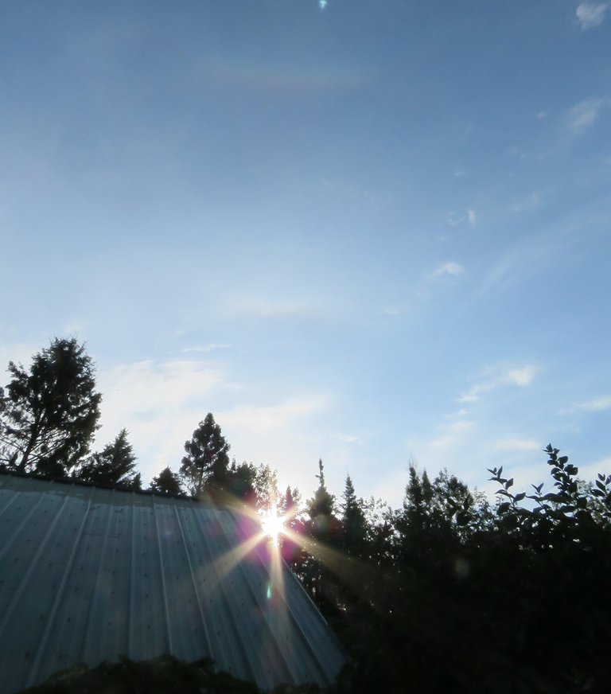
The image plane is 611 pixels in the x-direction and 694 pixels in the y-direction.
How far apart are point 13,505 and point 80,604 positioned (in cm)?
386

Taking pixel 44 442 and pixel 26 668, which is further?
pixel 44 442

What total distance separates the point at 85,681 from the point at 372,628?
2215 mm

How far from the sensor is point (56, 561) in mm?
6184

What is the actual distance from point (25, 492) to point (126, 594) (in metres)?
4.62

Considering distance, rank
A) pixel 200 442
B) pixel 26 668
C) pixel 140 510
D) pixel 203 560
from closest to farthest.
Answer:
pixel 26 668 → pixel 203 560 → pixel 140 510 → pixel 200 442

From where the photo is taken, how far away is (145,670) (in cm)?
329

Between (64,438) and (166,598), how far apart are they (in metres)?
21.7

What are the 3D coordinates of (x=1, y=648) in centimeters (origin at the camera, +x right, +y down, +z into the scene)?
(-299, 296, 432)

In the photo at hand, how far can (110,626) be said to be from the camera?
5.02 metres

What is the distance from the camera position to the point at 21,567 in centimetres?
589

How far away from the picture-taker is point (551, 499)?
12.9ft

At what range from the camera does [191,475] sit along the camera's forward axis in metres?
39.4

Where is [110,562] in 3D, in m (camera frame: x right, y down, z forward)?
(-2.90, 3.20, 6.52)

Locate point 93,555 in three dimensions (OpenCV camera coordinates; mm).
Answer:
(-3185, 3138, 6594)

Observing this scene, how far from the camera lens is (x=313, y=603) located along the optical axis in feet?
24.4

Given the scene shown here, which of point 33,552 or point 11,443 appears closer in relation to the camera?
point 33,552

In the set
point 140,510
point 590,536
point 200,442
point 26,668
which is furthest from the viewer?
point 200,442

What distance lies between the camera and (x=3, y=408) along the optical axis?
2339cm

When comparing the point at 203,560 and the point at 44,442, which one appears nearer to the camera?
the point at 203,560

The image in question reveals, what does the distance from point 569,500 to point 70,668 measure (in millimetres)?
4274

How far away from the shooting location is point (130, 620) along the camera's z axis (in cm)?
525

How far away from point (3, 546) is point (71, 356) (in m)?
21.4
